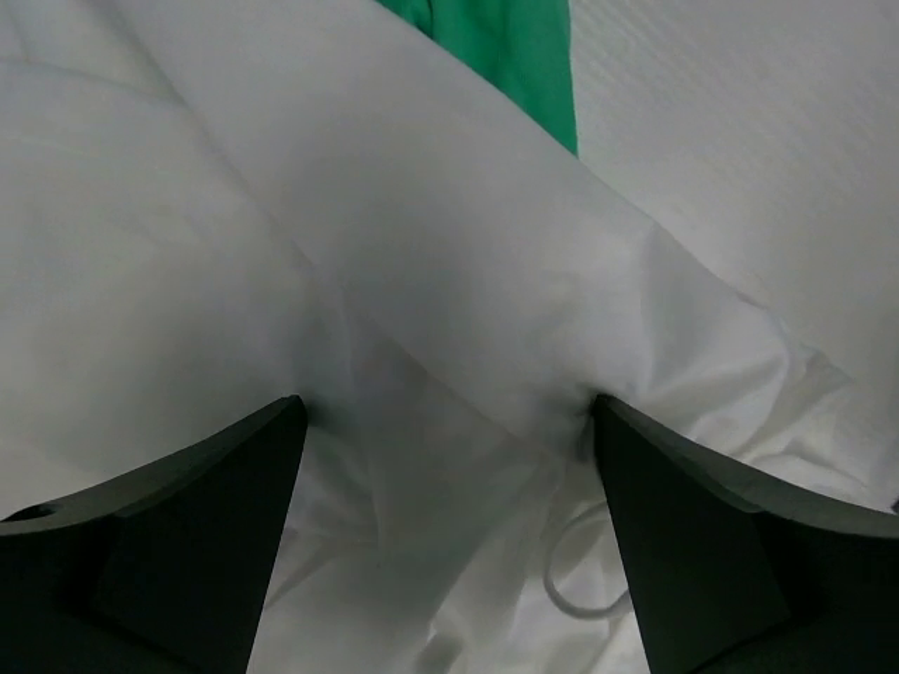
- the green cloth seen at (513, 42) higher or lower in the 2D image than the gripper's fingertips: higher
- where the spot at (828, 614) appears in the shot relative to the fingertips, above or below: below
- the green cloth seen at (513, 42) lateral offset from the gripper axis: right: 0.6 inches
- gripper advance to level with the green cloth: 2.0 inches
